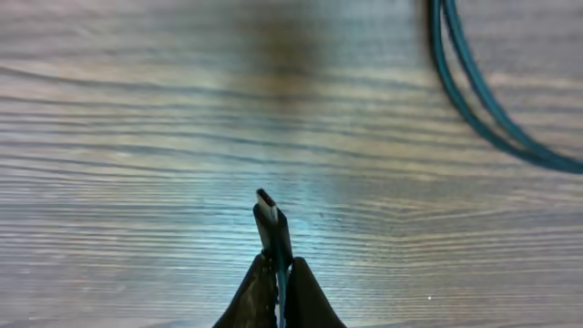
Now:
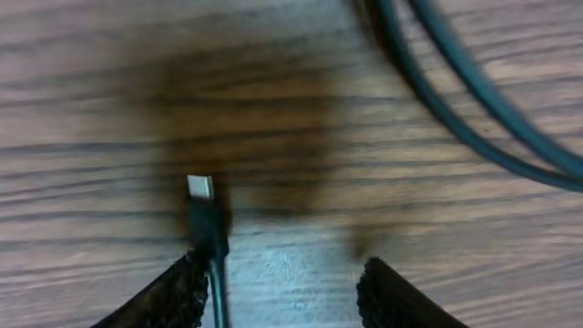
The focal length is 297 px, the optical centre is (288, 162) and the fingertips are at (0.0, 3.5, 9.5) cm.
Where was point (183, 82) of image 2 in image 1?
[297, 56]
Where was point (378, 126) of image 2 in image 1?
[415, 105]
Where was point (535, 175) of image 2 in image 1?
[511, 151]
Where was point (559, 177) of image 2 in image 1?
[527, 154]
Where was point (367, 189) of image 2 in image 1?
[401, 145]
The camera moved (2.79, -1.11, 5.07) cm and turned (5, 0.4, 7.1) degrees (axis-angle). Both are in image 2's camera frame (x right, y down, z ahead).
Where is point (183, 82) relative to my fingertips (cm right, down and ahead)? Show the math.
Match in image 1: (297, 56)
Lens distortion: small
With the camera's turn undone = (297, 56) rotated by (-5, -0.4, -7.1) degrees = (283, 84)
Parallax in x = 283 − 183 = 100 px
Pixels from centre = 283 − 288 = -5 px
Depth = (focal length × move right − pixels from centre × move ahead) / parallax = (297 × 2.79 − (-5) × 5.07) / 100 = (828.63 − (-25.35)) / 100 = 853.98 / 100 = 8.5 cm
Right of the camera = (x − centre x) × depth / focal length = (183 − 288) × 8.5 / 297 = -3.0 cm
Down from the camera = (y − centre y) × depth / focal length = (82 − 162) × 8.5 / 297 = -2.3 cm
Offset = (right, down, depth) − fingertips = (-3.0, -2.3, 8.5) − (0.0, 3.5, 9.5) = (-3.0, -5.8, -1.0) cm
Between the fingers? no
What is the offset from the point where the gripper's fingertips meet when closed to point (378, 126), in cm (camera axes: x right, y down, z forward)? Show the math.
Match in image 1: (415, 105)
Lens distortion: small
With the camera's turn undone = (415, 105) rotated by (-5, -0.4, -7.1) degrees = (404, 117)
Parallax in x = 404 − 378 = 26 px
Pixels from centre = 404 − 288 = 116 px
Depth = (focal length × move right − pixels from centre × move ahead) / parallax = (297 × 2.79 − 116 × 5.07) / 26 = (828.63 − 588.12) / 26 = 240.51 / 26 = 9.3 cm
Right of the camera = (x − centre x) × depth / focal length = (378 − 288) × 9.3 / 297 = 2.8 cm
Down from the camera = (y − centre y) × depth / focal length = (126 − 162) × 9.3 / 297 = -1.1 cm
Offset = (right, down, depth) − fingertips = (2.8, -1.1, 9.3) − (0.0, 3.5, 9.5) = (2.8, -4.6, -0.2) cm
Between the fingers? no
